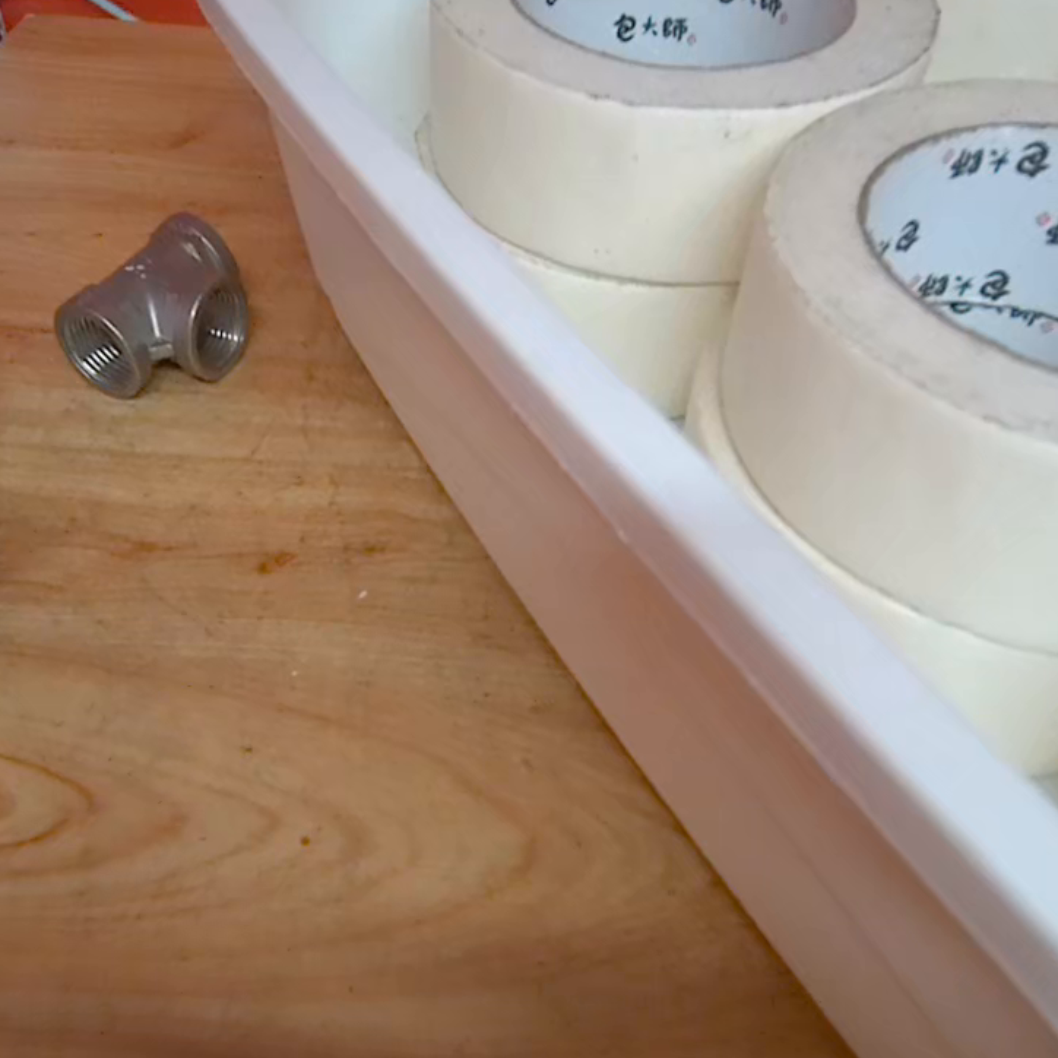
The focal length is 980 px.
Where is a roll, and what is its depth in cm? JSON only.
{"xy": [648, 29], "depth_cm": 24.9}
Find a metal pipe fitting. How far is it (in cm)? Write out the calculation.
Position in the image: (161, 310)
Edge pixels: (91, 381), (235, 264)
Size in the image = sqrt((235 - 91)**2 + (381 - 264)**2) = 186 px
Real size ~ 4.7 cm
Depth = focal length * real size / size in the image = 980 * 4.7 / 186 = 24.8 cm
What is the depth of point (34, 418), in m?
0.253
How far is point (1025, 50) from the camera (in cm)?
24.1
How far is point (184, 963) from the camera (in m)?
0.169
